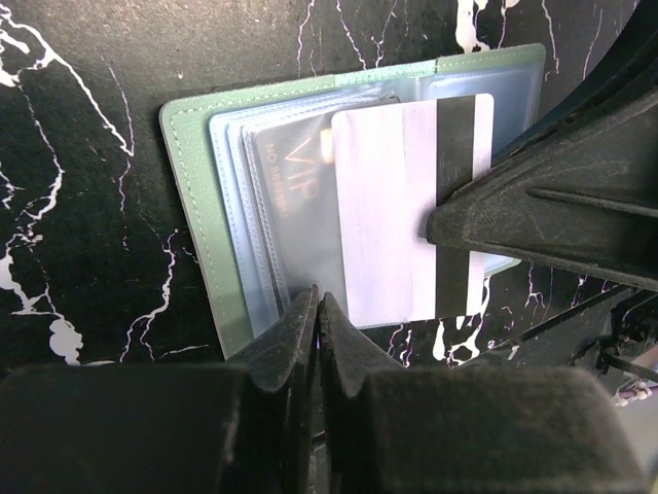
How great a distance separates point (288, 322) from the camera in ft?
0.354

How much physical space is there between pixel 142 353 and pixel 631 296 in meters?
0.374

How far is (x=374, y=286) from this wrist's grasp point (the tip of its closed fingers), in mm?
23

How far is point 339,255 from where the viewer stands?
0.147 meters

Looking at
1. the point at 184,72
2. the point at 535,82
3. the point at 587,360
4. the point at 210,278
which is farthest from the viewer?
the point at 587,360

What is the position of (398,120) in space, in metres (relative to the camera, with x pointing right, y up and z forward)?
(0.025, 0.041, 0.130)

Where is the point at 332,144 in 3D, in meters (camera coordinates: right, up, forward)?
(0.004, 0.034, 0.131)

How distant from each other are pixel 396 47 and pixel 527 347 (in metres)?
0.220

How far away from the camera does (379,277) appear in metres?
0.153

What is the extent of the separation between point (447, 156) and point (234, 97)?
0.235 ft

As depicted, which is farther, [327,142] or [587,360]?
[587,360]

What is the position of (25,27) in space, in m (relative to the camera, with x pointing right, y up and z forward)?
(-0.070, 0.053, 0.095)

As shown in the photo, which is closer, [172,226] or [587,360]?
[172,226]

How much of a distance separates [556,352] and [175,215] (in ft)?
0.970

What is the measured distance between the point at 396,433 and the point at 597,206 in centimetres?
12.8

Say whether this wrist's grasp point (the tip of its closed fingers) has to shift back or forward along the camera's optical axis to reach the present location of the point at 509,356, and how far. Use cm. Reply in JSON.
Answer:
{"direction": "forward", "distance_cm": 11.5}

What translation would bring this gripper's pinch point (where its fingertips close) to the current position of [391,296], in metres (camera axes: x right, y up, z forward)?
(0.029, 0.001, 0.008)

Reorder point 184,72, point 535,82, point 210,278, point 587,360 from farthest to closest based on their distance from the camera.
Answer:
point 587,360 → point 535,82 → point 210,278 → point 184,72

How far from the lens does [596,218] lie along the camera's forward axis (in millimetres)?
132

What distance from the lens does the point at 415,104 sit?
0.128 meters

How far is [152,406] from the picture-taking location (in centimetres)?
3.2

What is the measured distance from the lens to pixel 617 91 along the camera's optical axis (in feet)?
0.430

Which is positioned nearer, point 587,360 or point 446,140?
point 446,140

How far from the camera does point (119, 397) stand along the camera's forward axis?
32mm

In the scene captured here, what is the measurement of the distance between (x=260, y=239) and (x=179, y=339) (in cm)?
4.6

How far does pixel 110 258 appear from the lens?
0.398ft

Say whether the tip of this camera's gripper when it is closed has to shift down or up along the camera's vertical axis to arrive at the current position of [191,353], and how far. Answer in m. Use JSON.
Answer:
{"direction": "down", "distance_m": 0.019}
